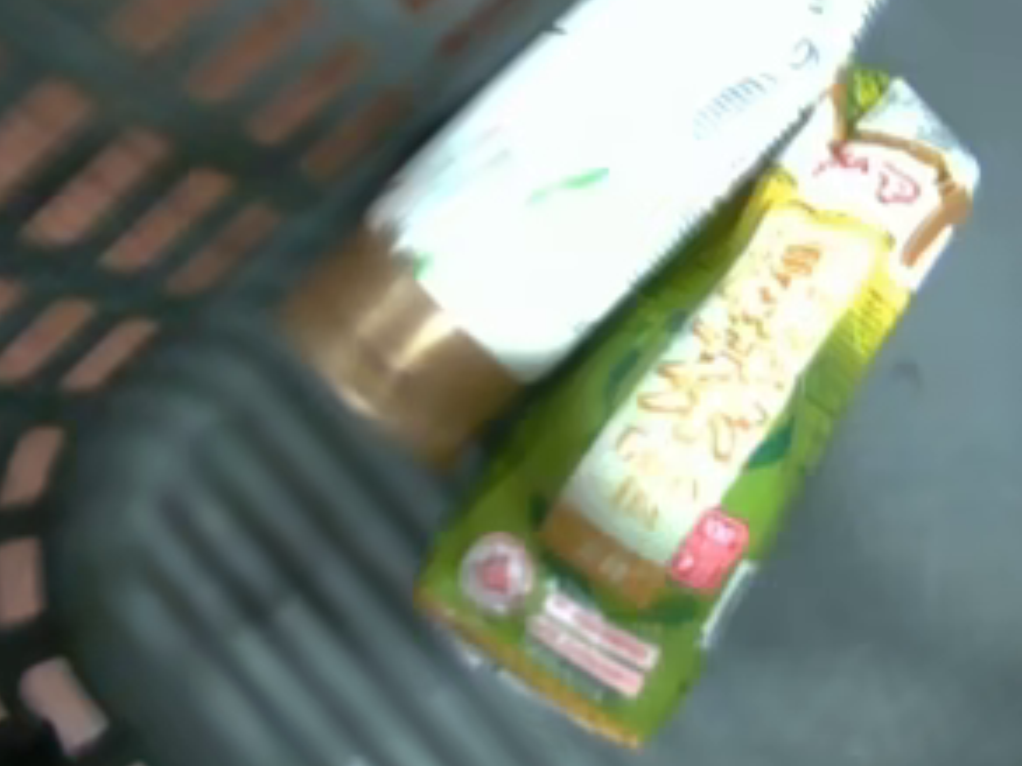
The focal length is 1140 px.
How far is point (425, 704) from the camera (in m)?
0.26
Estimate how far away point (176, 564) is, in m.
0.26
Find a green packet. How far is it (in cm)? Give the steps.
Position in the image: (603, 550)
Opposite edges: (520, 679), (903, 85)
Span in the image = sqrt((903 - 520)**2 + (679 - 85)**2) = 707 px
Physical span ~ 13.9 cm
Distance = focal length * physical span / span in the image = 1140 * 13.9 / 707 = 22.4 cm
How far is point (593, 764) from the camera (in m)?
0.25
